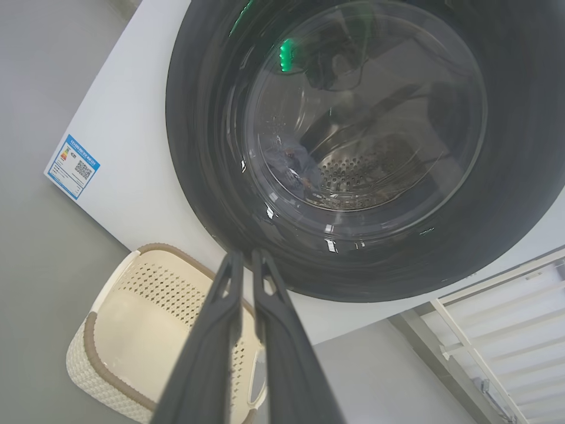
[request] Set the gripper width for the warning sticker at 74,168: how wide is it?
[reply] Approx. 6.9cm.
